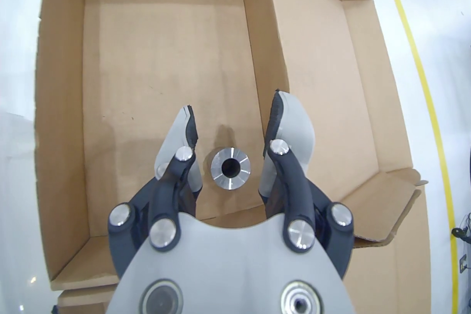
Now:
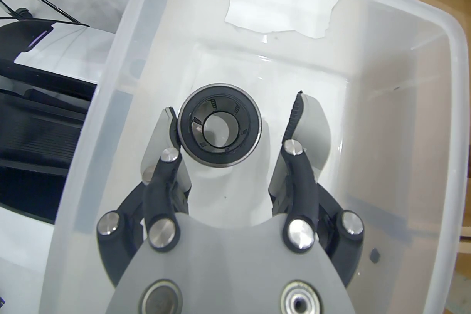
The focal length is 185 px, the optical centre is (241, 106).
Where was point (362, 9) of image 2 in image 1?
out of view
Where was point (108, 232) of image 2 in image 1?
on the gripper
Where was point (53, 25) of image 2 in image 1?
out of view
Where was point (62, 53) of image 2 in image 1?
out of view
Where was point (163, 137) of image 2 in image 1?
moved
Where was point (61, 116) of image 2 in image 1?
out of view
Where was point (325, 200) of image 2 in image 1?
on the gripper
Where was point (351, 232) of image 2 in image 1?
on the gripper
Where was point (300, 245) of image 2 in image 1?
on the gripper
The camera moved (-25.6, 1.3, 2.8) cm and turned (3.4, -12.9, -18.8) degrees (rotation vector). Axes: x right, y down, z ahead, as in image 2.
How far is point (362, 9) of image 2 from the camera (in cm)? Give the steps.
Same point in image 1: out of view, so can't triangulate
Depth ≈ 11.2 cm
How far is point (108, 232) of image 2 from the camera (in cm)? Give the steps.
Same point in image 1: it moves with the camera, so can't triangulate
Depth ≈ 6.2 cm
